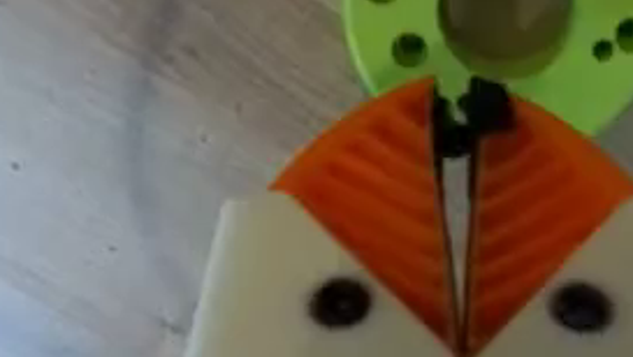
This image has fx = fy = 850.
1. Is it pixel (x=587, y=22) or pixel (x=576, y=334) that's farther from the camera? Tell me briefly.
Pixel (x=587, y=22), I'd say.
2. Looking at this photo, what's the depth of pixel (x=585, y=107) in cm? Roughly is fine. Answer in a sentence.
Its depth is about 23 centimeters.
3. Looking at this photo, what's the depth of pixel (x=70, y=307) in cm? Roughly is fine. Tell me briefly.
About 30 centimeters.
